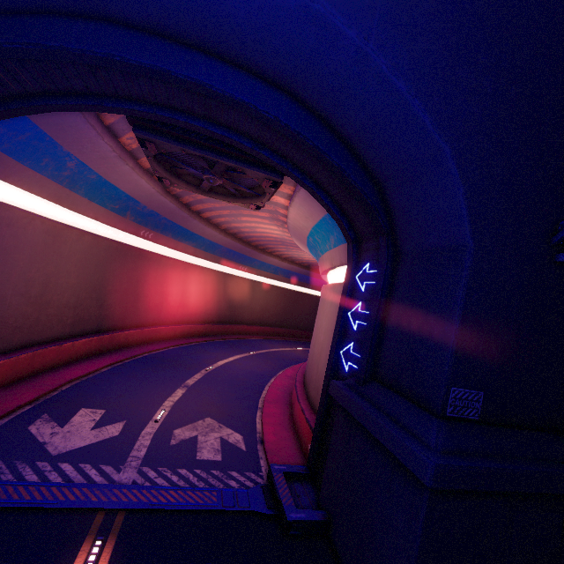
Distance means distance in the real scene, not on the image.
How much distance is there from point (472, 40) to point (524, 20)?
66.3 inches

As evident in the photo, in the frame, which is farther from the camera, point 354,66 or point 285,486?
point 285,486

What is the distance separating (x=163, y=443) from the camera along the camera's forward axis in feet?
35.6

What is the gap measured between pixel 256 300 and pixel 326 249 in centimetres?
2667

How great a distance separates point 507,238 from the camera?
21.1ft

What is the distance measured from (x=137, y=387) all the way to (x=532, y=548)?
1617 centimetres

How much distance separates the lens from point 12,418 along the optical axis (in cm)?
1045

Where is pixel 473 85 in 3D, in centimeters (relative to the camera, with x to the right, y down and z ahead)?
(417, -429, 614)

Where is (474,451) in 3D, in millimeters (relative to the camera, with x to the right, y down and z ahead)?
(3924, 3457, 5746)

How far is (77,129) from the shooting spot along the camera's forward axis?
10.2 meters

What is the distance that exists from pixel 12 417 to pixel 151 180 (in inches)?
486

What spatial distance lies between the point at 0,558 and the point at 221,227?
936 inches

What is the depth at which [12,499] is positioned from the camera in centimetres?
713

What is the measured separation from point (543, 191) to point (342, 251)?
7008 mm

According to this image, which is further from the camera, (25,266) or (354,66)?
(25,266)

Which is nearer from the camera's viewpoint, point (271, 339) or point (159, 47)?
point (159, 47)

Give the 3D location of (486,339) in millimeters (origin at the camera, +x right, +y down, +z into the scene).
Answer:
(4578, 1290, 6301)

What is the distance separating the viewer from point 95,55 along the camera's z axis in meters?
6.61

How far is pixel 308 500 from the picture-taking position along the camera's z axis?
30.1 feet

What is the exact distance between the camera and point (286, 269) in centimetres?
4200

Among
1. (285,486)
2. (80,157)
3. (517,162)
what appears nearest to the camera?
(517,162)

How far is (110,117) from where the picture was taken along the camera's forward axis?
34.6ft

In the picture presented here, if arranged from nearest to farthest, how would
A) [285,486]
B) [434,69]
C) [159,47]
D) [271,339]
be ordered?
[434,69] < [159,47] < [285,486] < [271,339]
